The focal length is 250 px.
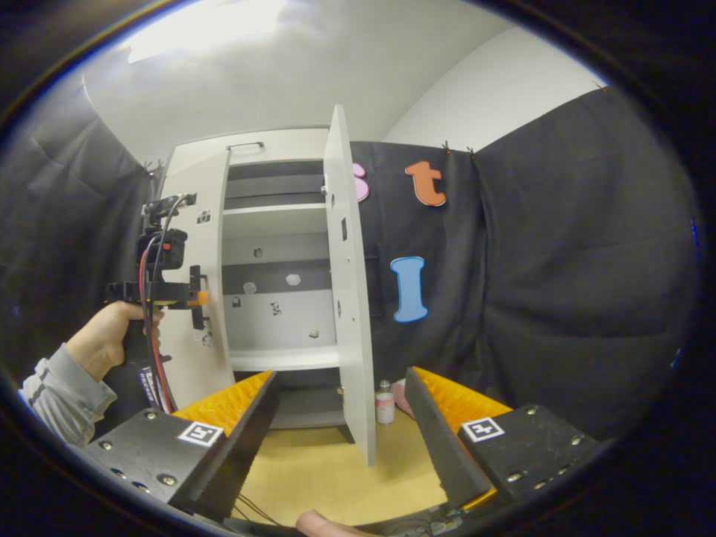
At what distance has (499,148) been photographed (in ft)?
2.792

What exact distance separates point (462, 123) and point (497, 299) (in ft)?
4.045

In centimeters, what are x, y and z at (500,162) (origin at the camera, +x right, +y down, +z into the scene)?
(66.4, -54.8, 85.5)

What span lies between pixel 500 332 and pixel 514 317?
97 millimetres

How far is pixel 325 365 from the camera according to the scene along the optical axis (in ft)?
1.673

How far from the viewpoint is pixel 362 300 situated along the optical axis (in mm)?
318

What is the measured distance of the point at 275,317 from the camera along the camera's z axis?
77.5 cm

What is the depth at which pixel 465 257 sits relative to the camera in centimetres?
91.9

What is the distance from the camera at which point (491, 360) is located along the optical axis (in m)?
0.886

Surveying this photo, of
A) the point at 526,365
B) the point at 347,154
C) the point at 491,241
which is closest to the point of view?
the point at 347,154

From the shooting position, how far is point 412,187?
956mm

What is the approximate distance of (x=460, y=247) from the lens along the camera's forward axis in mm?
927

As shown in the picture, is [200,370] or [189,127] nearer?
[200,370]

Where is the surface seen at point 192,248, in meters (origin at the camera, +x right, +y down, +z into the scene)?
(-0.348, -0.050, 0.416)

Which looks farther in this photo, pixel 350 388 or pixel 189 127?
pixel 189 127

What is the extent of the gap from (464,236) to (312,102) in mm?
1863

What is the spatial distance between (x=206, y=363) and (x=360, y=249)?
41.5cm

